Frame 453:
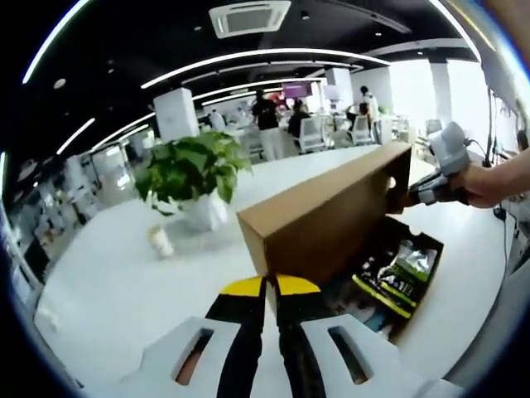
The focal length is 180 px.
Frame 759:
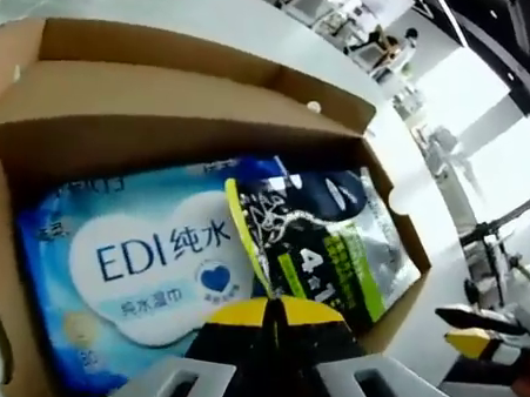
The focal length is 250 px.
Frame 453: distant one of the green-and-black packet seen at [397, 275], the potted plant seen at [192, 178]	The potted plant.
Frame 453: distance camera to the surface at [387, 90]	3.91 m.
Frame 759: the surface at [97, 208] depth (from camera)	0.11 m.
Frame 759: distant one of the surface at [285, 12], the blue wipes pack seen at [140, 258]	The surface at [285, 12].
